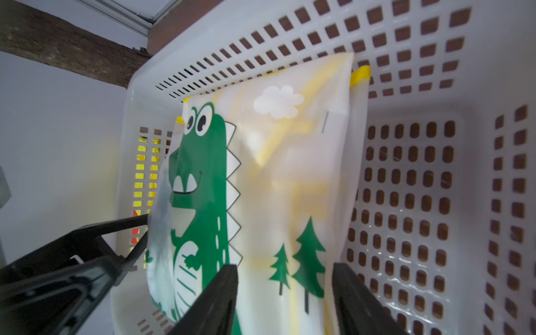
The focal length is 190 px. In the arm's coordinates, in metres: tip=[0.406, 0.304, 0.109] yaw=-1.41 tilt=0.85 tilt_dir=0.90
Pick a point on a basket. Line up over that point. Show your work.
Basket: at (440, 251)
Where the gripper would land: (288, 274)
Offset right in the image ≈ 0.066 m
Offset up in the image ≈ 0.005 m
Image right, in the arm's axes = (cos(yaw), sin(yaw)) = (cos(-1.41), sin(-1.41)) = (0.160, -0.987)
Image up, in the arm's axes = (-sin(yaw), cos(yaw)) = (0.987, 0.160)
Move = offset right × image right + offset up × image up = 0.066 × (0.160, -0.987) + 0.005 × (0.987, 0.160) = (0.015, -0.064) m
New position = tip + move = (0.406, 0.304) + (0.015, -0.064) = (0.421, 0.240) m
Distance to move = √(0.015² + (-0.064)²) = 0.066 m
Lined up before moving (within 0.02 m)? 0.066 ≥ 0.02, so no
